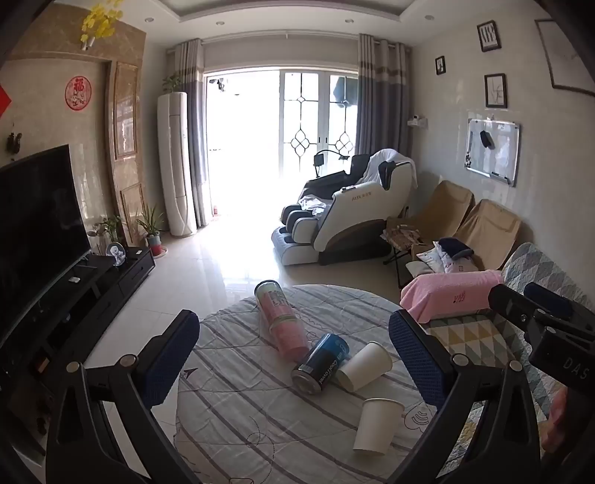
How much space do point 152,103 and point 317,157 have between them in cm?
204.3

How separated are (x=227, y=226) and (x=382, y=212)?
1.882 metres

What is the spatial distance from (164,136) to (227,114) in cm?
97.0

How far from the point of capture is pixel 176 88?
2.000 meters

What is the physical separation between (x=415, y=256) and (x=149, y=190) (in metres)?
2.744

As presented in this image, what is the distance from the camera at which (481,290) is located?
0.847 m

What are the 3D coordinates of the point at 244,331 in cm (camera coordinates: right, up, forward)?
(-10.8, -19.5, 48.5)

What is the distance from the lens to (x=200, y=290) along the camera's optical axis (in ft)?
5.607

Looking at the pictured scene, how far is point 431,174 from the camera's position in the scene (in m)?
2.032

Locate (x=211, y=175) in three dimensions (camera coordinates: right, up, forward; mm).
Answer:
(-1121, 963, 2937)

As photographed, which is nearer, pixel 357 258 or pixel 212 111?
pixel 357 258

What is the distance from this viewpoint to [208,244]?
94.96 inches

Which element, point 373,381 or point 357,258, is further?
point 357,258

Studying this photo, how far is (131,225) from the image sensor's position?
1.883 meters

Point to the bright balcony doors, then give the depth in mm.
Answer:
(301, 123), 2614 mm

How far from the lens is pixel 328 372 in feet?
1.139

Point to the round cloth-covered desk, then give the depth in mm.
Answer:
(238, 421), 292 mm

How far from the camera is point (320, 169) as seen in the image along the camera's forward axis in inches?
92.27

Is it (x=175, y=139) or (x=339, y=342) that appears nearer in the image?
(x=339, y=342)
